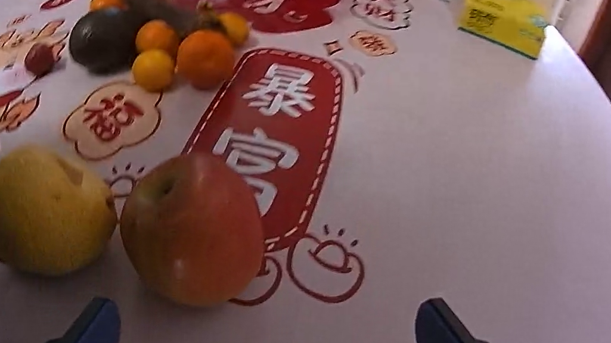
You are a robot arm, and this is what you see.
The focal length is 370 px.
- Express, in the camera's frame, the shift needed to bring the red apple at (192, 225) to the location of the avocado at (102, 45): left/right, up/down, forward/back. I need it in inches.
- 4.2in left / 5.4in up / 4.9in forward
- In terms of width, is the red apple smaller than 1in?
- no
